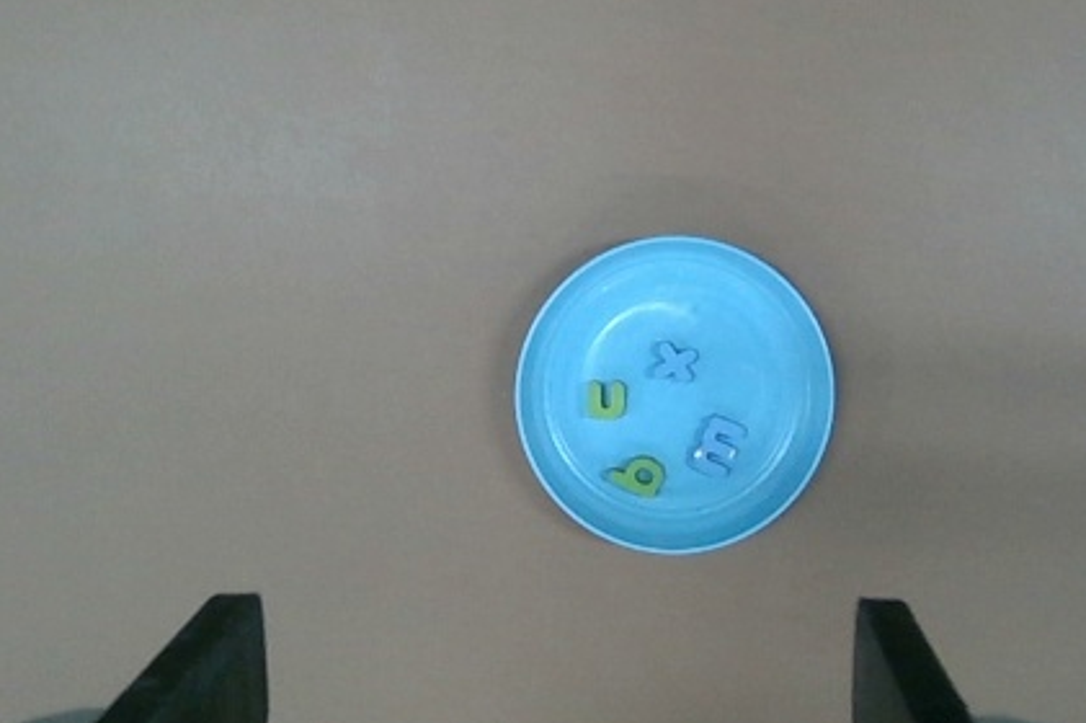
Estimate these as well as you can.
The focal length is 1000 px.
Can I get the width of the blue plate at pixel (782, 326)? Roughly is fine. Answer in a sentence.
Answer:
Side to side, the width of the blue plate at pixel (782, 326) is about 20 centimetres.
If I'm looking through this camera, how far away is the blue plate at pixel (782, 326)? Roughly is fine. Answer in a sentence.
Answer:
In camera coordinates, the blue plate at pixel (782, 326) has a depth of 64 centimetres.
